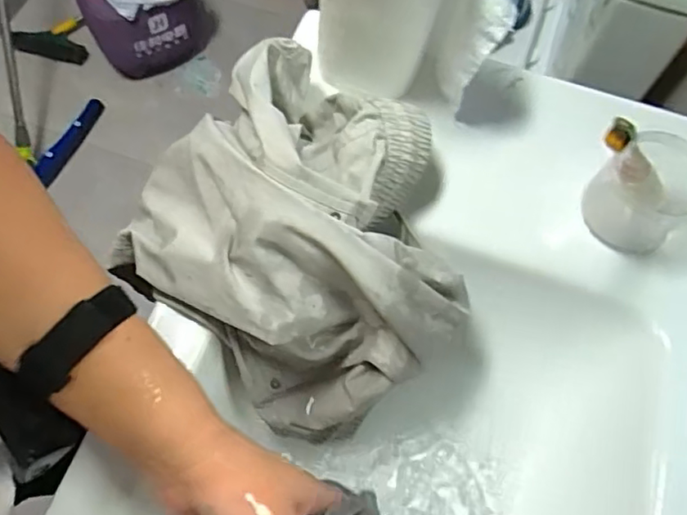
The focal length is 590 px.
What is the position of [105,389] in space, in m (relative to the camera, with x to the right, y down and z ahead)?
(-0.129, 0.071, 0.316)

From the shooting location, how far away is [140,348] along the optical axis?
1.065ft

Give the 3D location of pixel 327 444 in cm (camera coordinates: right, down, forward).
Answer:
(-1.5, 16.4, 52.9)

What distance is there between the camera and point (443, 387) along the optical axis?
555mm

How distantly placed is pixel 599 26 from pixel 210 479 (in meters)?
0.973

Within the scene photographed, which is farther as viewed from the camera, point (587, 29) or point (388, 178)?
point (587, 29)

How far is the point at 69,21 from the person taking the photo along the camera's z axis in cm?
160.1

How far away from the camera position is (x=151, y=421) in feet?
1.051

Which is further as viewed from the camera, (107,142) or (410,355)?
(107,142)

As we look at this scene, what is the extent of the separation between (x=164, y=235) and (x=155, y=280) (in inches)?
1.40

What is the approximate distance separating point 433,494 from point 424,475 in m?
0.017

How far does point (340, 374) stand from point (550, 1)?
1097 mm

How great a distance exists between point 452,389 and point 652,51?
745mm

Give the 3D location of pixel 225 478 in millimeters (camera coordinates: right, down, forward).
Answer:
(-65, 120, 324)

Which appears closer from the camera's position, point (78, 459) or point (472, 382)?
point (78, 459)

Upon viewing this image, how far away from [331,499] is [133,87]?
1442 millimetres

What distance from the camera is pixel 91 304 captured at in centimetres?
31.0

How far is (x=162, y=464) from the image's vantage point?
330 millimetres

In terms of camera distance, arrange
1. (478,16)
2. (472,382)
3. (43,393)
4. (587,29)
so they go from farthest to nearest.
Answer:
(587,29) > (472,382) > (478,16) > (43,393)

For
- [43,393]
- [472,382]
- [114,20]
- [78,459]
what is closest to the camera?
[43,393]

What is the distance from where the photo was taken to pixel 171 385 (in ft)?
1.077

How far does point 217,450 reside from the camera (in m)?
0.326

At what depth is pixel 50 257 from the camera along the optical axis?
30.1cm
